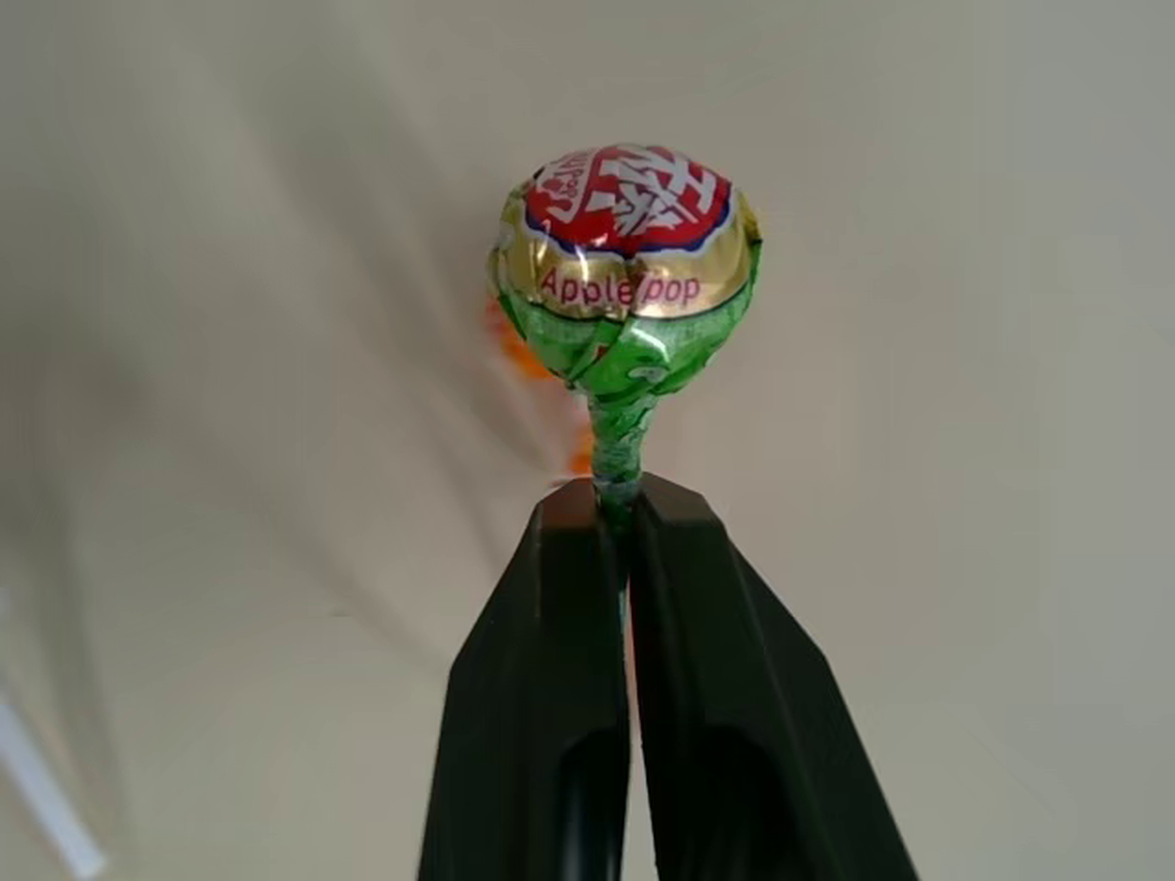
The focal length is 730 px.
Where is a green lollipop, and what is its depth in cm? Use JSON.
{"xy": [625, 274], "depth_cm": 7.3}
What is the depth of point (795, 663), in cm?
6.6
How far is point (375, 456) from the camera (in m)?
0.134
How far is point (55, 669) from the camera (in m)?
0.131
